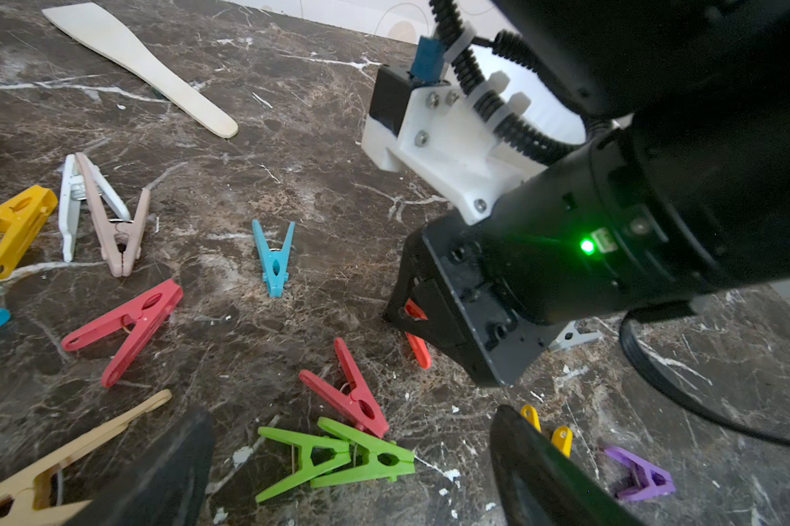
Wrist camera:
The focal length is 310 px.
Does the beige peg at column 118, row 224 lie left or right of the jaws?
left
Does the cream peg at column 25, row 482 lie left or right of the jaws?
left
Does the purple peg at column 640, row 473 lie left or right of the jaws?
right
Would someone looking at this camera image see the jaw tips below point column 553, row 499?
no
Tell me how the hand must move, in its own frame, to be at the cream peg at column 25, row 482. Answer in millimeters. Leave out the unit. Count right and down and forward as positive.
(-127, 43, 7)
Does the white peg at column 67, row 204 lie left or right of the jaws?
left
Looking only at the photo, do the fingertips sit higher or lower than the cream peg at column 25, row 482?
higher
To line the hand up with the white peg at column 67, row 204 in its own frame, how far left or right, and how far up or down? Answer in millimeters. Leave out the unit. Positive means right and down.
(-169, -27)
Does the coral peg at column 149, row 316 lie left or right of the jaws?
left
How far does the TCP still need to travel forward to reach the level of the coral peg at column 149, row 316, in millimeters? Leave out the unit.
71
